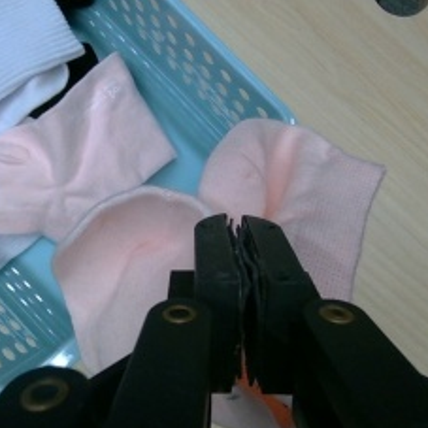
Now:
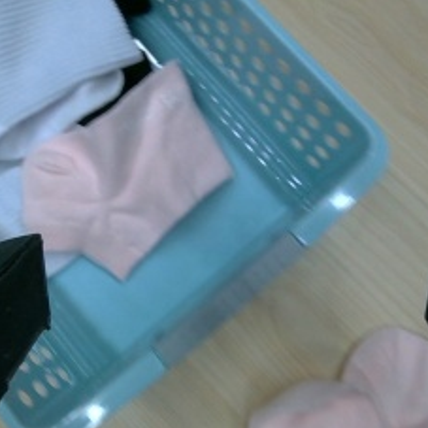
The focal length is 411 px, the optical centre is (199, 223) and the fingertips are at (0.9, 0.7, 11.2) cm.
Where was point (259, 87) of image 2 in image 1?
[194, 76]
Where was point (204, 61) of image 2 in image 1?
[147, 51]
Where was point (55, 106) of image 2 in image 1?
[7, 101]
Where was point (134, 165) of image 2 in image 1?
[83, 152]
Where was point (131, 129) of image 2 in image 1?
[77, 119]
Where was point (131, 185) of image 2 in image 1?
[81, 171]
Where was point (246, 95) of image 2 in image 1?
[185, 82]
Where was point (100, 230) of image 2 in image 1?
[57, 213]
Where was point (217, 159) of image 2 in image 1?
[160, 142]
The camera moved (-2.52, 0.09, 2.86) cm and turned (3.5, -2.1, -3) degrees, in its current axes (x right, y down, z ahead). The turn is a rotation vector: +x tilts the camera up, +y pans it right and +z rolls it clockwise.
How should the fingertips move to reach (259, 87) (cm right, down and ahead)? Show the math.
Same point in image 1: (194, 76)
Lens distortion: small
With the camera's turn undone = (194, 76) rotated by (-3.5, 2.1, 3) degrees = (216, 104)
Disparity in x = 216 - 259 = -43 px
Pixels from centre = 216 - 199 = 17 px
Depth = (focal length * move right - pixels from centre * move ahead) / disparity = (411 * (-2.52) - 17 * 2.86) / (-43) = (-1035.72 - 48.62) / (-43) = -1084.34 / (-43) = 25.2 cm
Right of the camera = (x - centre x) * depth / focal length = (259 - 199) * 25.2 / 411 = 3.7 cm
Down from the camera = (y - centre y) * depth / focal length = (87 - 223) * 25.2 / 411 = -8.3 cm
From the fingertips = (right, down, depth) - fingertips = (3.7, -8.3, 25.2) - (0.9, 0.7, 11.2) = (2.8, -9.0, 14.0) cm
Between the fingers? no
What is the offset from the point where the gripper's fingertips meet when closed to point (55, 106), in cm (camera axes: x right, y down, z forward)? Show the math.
Same point in image 1: (7, 101)
Lens distortion: small, but the point shifts too little to triangulate reliably
Depth ~ 24.8 cm
Right of the camera = (x - centre x) * depth / focal length = (55 - 199) * 24.8 / 411 = -8.7 cm
Down from the camera = (y - centre y) * depth / focal length = (106 - 223) * 24.8 / 411 = -7.1 cm
From the fingertips = (right, down, depth) - fingertips = (-8.7, -7.1, 24.8) - (0.9, 0.7, 11.2) = (-9.6, -7.8, 13.6) cm
Between the fingers? no
